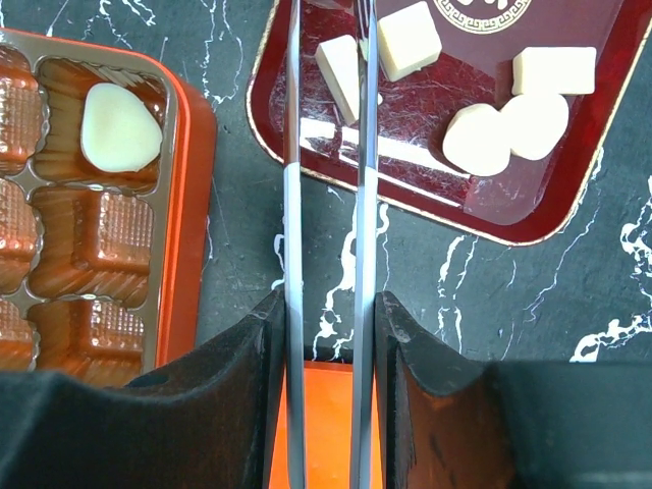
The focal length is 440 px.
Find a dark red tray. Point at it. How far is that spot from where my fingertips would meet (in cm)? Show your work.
Where the fingertips would meet: pixel (329, 301), depth: about 14.9 cm
Dark red tray: pixel (512, 206), depth: about 23.4 cm
Forward = object depth - fingertip depth = 23.4 - 14.9 = 8.5 cm
Right of the fingertips: about 9.3 cm
Down from the fingertips: about -4.0 cm
Distance = sqrt(forward^2 + right^2 + down^2) = sqrt(8.5^2 + 9.3^2 + (-4.0)^2) = 13.2 cm
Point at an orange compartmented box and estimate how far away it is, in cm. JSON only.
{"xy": [62, 243], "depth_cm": 17.5}
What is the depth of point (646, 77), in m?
0.233
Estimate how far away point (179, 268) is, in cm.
17.7
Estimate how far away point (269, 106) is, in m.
0.210
